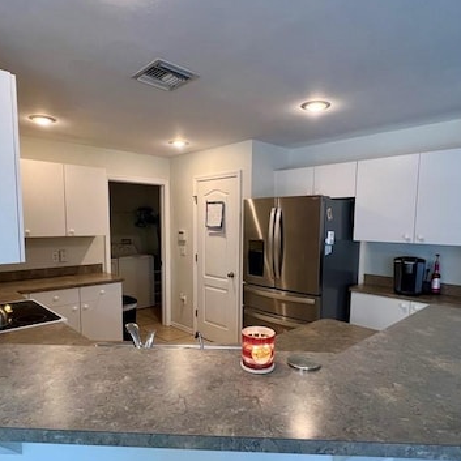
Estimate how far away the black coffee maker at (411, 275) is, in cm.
291.8
